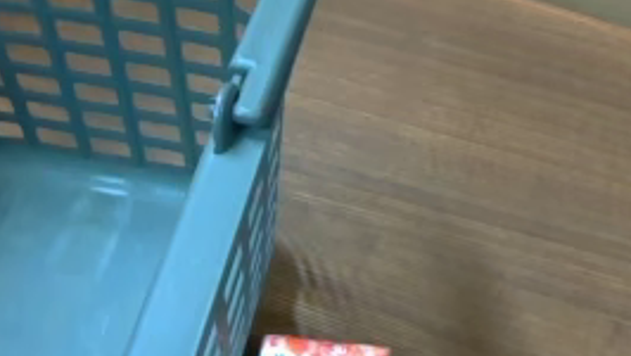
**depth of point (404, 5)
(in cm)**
65.8 centimetres, roughly.

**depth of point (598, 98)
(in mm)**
Approximately 593 millimetres.

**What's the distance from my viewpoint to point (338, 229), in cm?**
Somewhere near 52.9 centimetres.

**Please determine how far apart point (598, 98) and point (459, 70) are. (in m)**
Somewhere around 0.115 metres.

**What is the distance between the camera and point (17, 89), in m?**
Depth: 0.480 metres.

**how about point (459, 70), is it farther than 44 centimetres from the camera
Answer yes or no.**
Yes

